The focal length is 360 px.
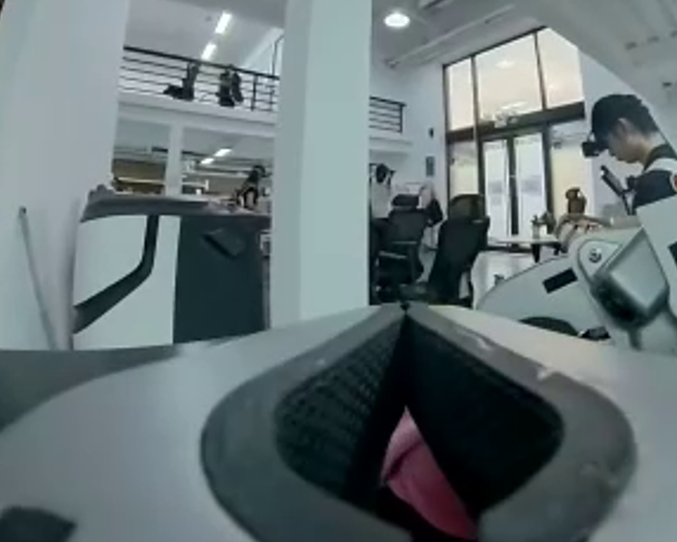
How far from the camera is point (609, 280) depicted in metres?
0.117

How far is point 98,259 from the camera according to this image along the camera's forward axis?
1.200 meters

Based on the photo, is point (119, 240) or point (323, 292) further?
point (119, 240)

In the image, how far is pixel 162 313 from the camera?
127.8 centimetres

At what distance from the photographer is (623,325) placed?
0.414ft

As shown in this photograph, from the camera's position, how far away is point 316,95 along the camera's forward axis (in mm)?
908

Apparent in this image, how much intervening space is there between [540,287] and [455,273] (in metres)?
2.152

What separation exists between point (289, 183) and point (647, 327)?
97.8cm

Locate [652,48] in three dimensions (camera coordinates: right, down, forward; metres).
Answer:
(3.159, -1.958, 2.250)

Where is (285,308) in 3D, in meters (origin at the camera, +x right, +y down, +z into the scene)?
(-0.156, 0.114, 1.114)

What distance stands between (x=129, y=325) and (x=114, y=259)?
22.8cm

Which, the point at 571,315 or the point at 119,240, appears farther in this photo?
the point at 119,240

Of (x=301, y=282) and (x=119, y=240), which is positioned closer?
(x=301, y=282)

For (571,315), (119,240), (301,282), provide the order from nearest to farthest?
(571,315)
(301,282)
(119,240)

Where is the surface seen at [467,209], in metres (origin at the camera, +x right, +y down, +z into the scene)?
(0.790, -0.348, 2.110)

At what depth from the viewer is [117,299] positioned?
4.005ft

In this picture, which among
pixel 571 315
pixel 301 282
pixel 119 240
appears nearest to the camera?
pixel 571 315

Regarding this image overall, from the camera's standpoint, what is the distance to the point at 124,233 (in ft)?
3.931

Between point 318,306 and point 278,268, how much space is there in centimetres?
20.4

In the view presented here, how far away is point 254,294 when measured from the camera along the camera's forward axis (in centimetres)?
142.6

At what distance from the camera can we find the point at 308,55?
0.875 m

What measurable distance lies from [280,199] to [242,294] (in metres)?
0.463

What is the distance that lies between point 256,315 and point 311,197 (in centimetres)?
65.3
